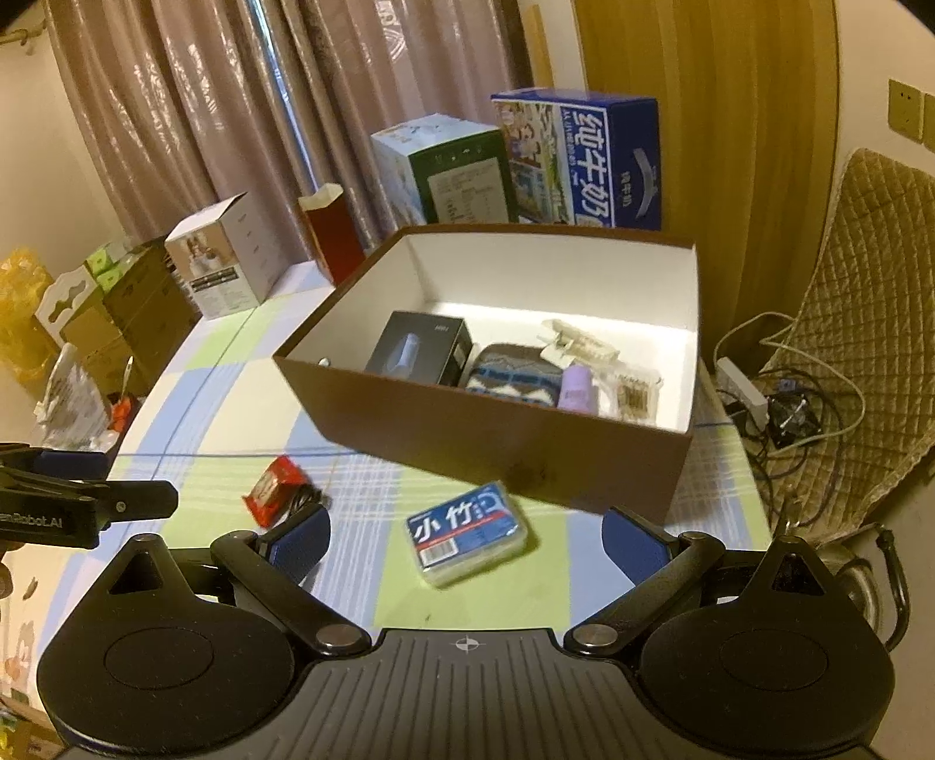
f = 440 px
Input: If a box is put right beside the lilac tube near (x=577, y=387) on its left-hand side in the picture, is it horizontally closer to the power strip near (x=743, y=386) than the lilac tube near (x=577, y=387) is?
Output: no
Input: If this photo is mirrored horizontally, which side of the knitted pouch near (x=515, y=375) will the power strip near (x=743, y=386) be on, left or right?
Output: left
